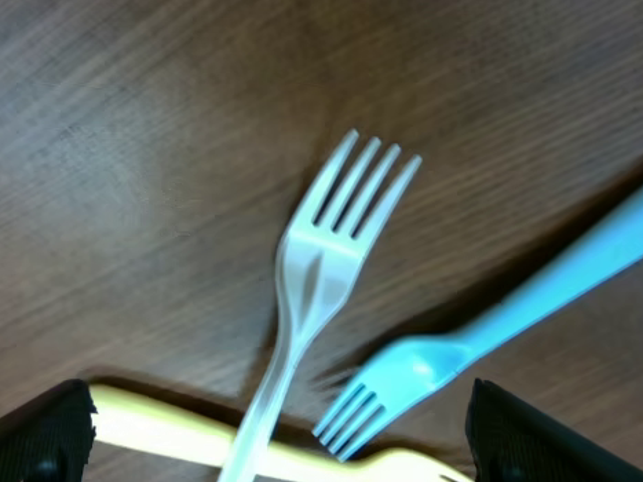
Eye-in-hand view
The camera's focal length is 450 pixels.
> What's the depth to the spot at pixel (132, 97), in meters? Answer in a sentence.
The estimated depth of the spot at pixel (132, 97) from the camera is 0.123m.
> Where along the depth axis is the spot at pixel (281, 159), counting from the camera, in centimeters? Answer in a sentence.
Along the camera's viewing axis, the spot at pixel (281, 159) is 13.4cm out.
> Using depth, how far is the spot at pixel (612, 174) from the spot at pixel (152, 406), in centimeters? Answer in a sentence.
The distance separating the spot at pixel (612, 174) and the spot at pixel (152, 406) is roughly 17.0cm.
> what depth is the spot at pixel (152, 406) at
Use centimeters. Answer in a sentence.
In camera coordinates, the spot at pixel (152, 406) has a depth of 15.1cm.
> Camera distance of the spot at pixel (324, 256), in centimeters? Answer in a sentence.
The distance between the lens and the spot at pixel (324, 256) is 14.1cm.
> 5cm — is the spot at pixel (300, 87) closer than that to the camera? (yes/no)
No.
